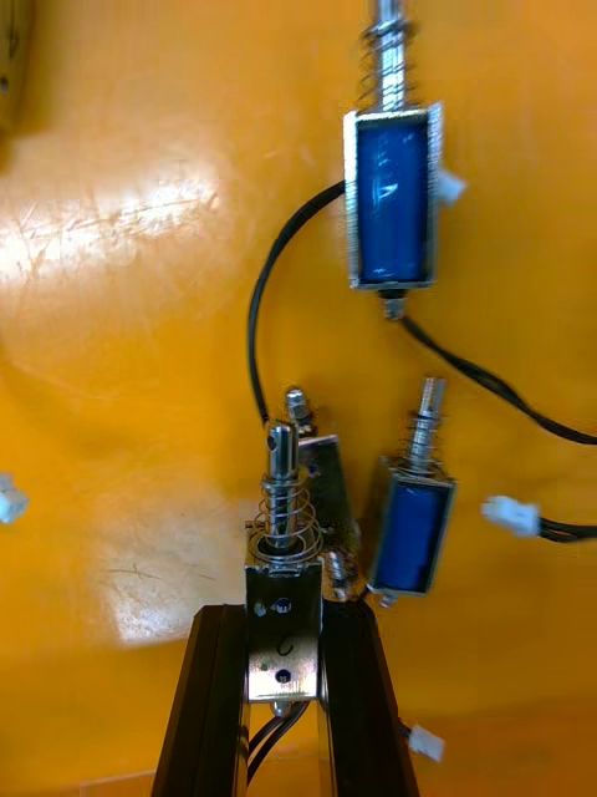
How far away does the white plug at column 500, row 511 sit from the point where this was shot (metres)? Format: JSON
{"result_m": 0.091}

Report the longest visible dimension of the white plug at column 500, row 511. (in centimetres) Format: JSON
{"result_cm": 1.2}

